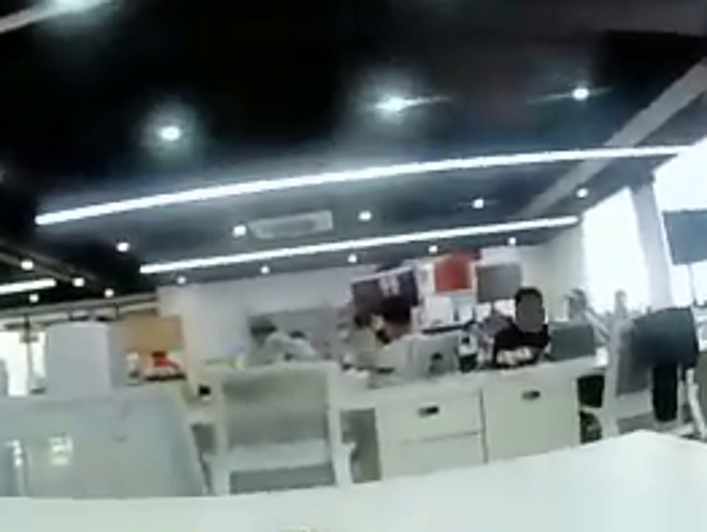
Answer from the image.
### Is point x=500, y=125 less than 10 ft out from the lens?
No.

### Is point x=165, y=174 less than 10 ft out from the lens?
No.

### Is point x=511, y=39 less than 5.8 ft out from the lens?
No.

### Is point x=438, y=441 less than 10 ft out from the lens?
Yes.

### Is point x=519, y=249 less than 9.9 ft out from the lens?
No.

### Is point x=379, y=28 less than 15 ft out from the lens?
Yes.

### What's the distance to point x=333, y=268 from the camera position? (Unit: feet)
Around 17.3 ft.

